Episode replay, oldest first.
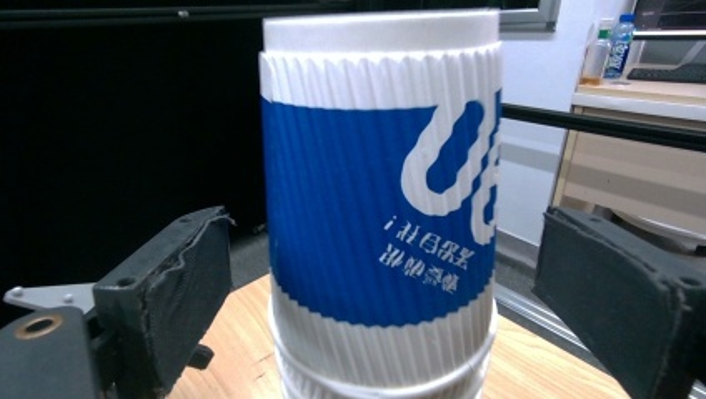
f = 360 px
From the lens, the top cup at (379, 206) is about 8.0 centimeters away.
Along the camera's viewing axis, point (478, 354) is 10.6 centimeters out.
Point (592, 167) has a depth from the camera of 131.4 centimeters.
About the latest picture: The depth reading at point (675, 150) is 112.9 centimeters.
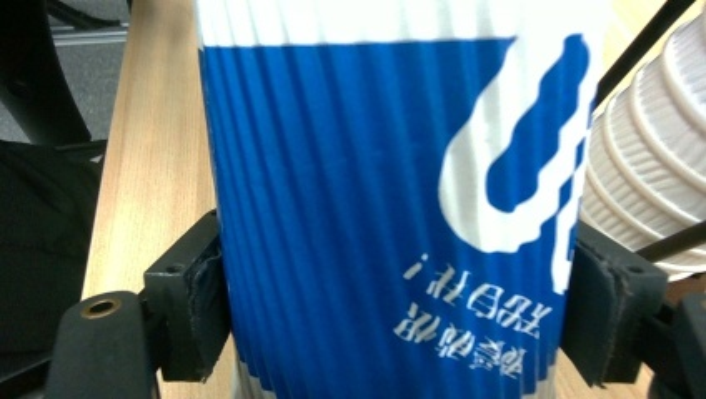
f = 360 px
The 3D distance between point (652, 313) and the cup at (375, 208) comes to 4.9 centimeters.
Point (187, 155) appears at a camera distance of 21.3 centimeters.
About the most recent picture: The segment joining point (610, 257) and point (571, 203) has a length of 2.0 centimeters.
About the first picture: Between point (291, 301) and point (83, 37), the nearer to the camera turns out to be point (291, 301).
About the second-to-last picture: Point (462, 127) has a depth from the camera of 7.8 centimeters.
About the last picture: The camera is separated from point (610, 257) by 6.5 centimeters.
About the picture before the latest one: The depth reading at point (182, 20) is 104.6 centimeters.
